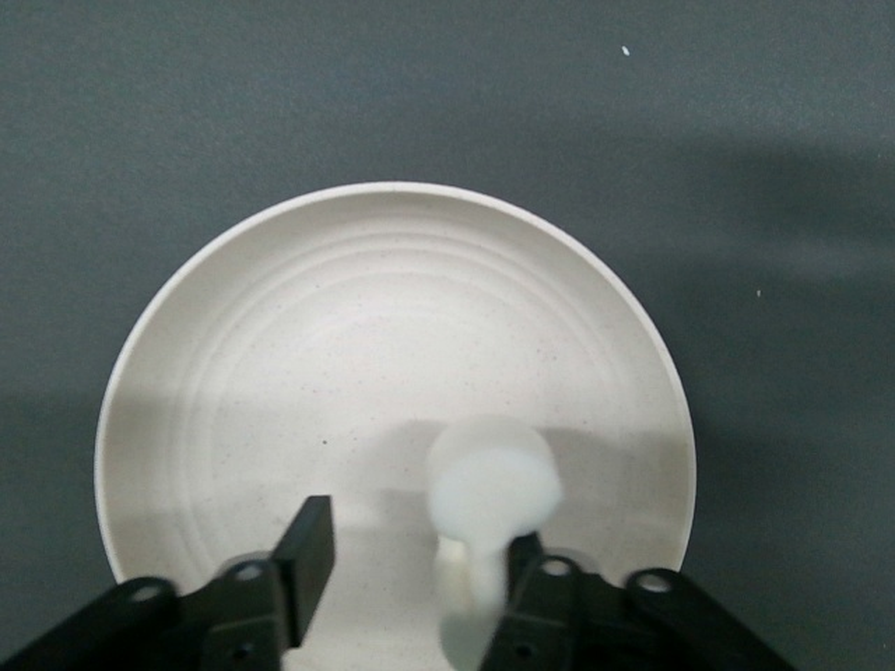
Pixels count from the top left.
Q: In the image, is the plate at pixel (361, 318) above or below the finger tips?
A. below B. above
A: B
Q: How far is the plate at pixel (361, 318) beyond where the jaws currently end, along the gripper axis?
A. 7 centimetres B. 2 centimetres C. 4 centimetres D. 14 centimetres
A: C
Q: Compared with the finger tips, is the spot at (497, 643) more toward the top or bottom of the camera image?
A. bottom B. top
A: A
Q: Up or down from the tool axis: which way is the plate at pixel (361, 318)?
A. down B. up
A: B
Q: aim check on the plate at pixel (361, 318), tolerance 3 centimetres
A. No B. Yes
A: A
